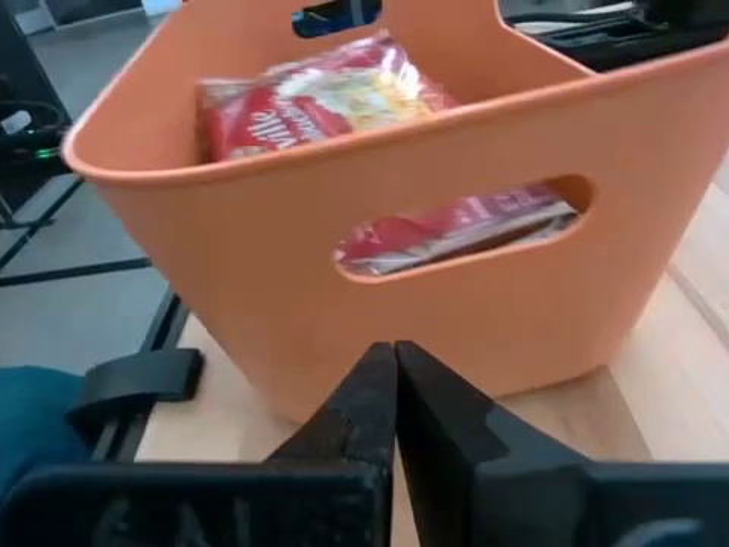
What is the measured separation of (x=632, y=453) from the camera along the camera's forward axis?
0.158 m

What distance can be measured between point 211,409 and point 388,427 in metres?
0.153

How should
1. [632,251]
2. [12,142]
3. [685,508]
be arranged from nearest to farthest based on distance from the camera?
[685,508]
[632,251]
[12,142]

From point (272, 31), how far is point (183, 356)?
221 mm

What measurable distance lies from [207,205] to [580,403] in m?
0.144

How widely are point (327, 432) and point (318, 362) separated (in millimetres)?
82

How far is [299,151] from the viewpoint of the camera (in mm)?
98

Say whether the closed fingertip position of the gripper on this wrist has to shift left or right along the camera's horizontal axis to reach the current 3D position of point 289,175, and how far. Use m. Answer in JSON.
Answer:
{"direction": "left", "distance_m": 0.021}

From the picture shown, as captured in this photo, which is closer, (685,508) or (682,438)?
(685,508)

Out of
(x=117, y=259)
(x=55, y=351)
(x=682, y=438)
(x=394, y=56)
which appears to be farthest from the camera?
(x=117, y=259)

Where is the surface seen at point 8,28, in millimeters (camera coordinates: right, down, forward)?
(-1755, -1208, 2322)

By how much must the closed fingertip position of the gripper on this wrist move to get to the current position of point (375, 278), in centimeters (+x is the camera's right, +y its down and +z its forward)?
(-0.3, -1.8, 1.6)

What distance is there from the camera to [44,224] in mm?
2282

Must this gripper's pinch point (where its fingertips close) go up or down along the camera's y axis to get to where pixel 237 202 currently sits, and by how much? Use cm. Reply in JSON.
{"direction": "up", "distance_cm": 3.4}

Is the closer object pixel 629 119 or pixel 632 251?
pixel 629 119

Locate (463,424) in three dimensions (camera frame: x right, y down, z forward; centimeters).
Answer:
(1.4, 2.1, 6.8)

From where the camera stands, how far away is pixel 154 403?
0.207 metres

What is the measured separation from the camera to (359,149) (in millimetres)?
100

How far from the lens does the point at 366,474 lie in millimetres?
35

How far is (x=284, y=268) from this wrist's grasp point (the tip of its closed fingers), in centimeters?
3.3

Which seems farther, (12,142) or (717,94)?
(12,142)

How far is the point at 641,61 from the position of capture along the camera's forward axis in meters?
0.388

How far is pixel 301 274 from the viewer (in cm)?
12.0

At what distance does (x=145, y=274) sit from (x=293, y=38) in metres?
1.652

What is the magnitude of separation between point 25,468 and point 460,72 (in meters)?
0.488

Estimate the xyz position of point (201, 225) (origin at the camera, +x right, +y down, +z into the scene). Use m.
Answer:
(-0.036, -0.011, 0.107)

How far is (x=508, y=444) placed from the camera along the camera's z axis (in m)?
0.062
